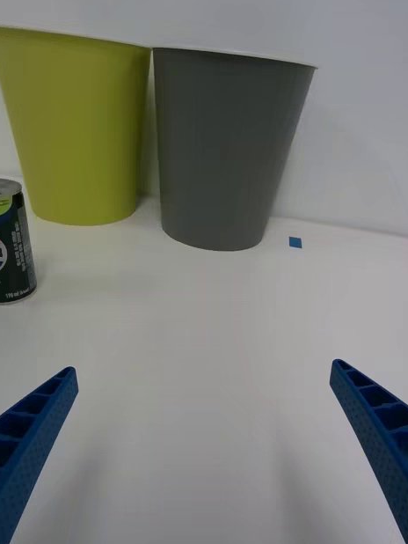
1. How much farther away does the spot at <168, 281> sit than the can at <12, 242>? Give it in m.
0.095 meters
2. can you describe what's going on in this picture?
a yellow-green bin and a dark gray bin stand side by side at the back of a white surface, with part of a drink can at the left edge and a small blue square off to the right. two blue gripper fingers reach in from the lower corners, and there's nothing between them.
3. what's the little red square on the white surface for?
the little square on the surface is actually blue, not red, and it's not clear what it's for.
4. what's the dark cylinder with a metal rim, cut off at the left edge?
a drink can
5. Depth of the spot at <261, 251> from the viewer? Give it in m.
0.487 meters
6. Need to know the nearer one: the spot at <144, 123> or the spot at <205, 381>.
The spot at <205, 381>
